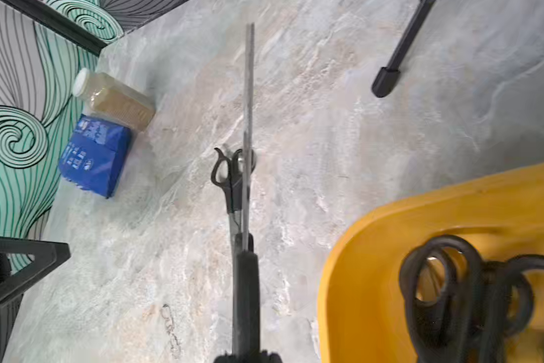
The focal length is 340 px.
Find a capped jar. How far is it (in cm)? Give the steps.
Pixel: (113, 101)
Edge pixels: (107, 120), (120, 81)
Size in pixels = sqrt((120 - 107)^2 + (120 - 81)^2) = 41 px
Physical size ≈ 5.4 cm
Depth = focal length * physical size / size in pixels = 340 * 5.4 / 41 = 44.8 cm
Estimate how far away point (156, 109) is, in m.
0.498
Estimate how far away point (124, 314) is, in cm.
41.9
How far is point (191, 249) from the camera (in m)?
0.365
